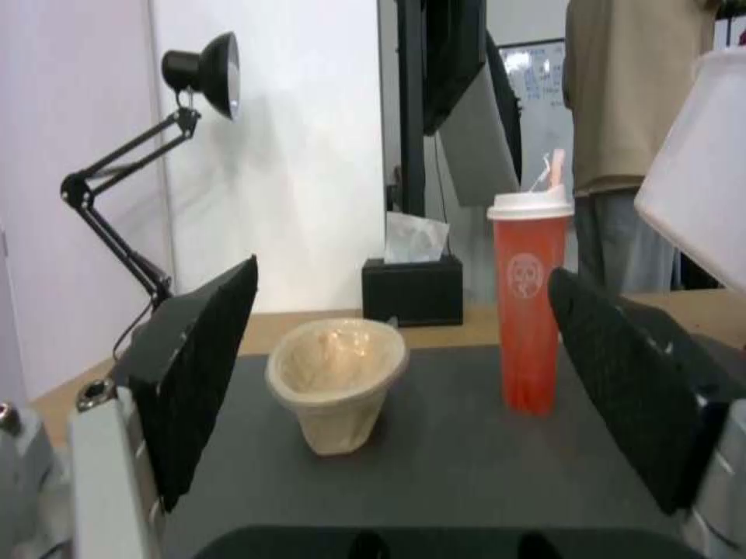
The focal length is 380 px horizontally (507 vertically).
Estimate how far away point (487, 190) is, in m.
1.93
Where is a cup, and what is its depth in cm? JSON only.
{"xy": [529, 220], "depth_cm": 38.7}
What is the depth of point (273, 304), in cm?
92.2
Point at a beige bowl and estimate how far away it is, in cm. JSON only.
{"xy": [332, 369], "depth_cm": 48.4}
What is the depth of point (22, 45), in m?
0.86
